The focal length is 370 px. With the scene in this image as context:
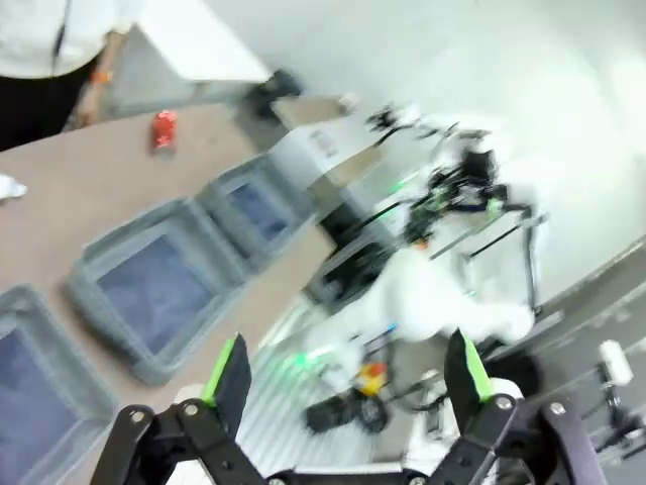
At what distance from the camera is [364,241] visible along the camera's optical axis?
6.661 ft

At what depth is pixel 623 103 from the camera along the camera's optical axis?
7.006ft

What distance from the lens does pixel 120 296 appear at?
52.9 centimetres

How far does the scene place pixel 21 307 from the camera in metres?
0.365

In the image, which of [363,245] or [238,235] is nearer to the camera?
[238,235]

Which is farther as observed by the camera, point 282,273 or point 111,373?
point 282,273

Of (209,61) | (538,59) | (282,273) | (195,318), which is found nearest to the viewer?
(195,318)

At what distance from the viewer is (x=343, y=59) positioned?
315.4 cm

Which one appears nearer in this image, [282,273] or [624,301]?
[282,273]

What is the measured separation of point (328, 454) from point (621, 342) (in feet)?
9.824

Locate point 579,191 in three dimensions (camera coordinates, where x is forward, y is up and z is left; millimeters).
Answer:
(2953, 553, -2456)

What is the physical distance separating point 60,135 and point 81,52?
0.179 metres

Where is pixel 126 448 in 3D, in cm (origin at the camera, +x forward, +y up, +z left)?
(7.6, -5.3, 5.3)

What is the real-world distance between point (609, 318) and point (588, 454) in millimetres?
3769

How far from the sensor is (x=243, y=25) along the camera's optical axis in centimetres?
326.6

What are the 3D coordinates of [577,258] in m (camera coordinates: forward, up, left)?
(3.222, -0.104, -2.622)

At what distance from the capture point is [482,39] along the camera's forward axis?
106.07 inches

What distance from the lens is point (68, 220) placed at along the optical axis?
1.700ft

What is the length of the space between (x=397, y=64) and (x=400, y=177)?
3.844 feet

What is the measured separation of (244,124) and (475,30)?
7.279 feet

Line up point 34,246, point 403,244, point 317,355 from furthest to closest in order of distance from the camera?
point 403,244
point 317,355
point 34,246

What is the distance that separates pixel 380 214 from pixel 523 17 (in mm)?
2427

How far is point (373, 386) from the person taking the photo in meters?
1.034
